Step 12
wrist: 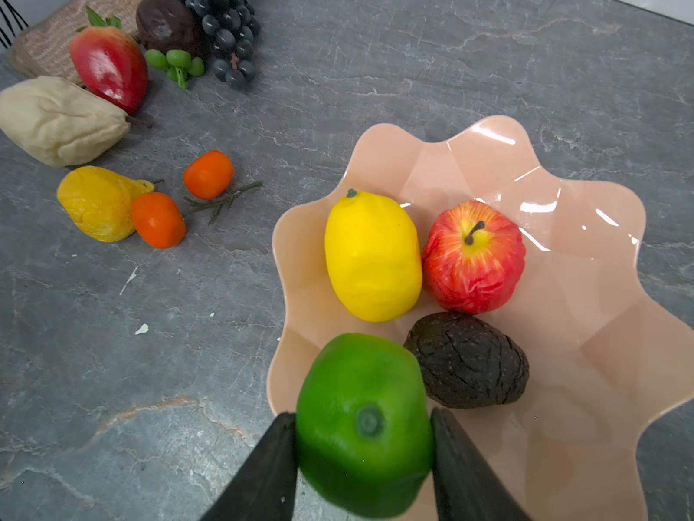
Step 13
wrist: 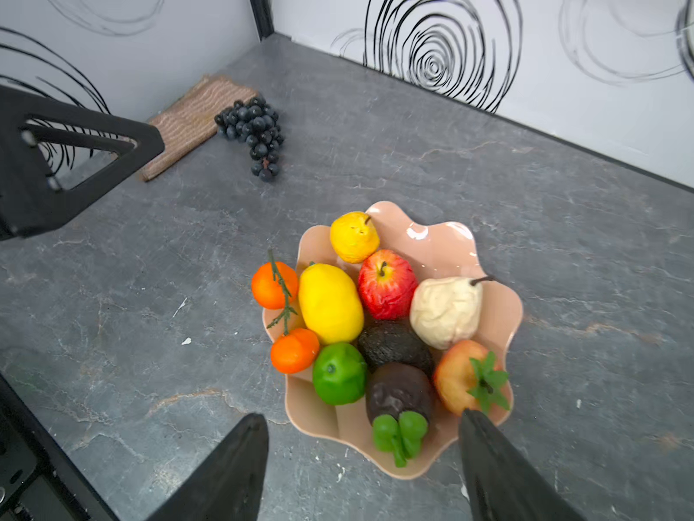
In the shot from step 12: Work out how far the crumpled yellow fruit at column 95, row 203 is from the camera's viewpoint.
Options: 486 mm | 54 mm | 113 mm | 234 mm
234 mm
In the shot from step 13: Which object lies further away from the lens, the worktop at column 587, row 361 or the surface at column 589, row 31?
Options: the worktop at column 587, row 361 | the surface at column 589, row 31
the surface at column 589, row 31
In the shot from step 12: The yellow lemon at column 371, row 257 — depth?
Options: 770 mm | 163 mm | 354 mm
163 mm
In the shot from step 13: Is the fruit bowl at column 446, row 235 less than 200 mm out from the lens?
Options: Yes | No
No
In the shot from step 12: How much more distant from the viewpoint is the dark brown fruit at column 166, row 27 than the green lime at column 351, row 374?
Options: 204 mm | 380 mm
204 mm
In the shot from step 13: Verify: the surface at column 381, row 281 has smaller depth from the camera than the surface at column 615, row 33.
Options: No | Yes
Yes
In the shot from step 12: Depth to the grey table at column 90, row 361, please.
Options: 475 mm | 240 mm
240 mm
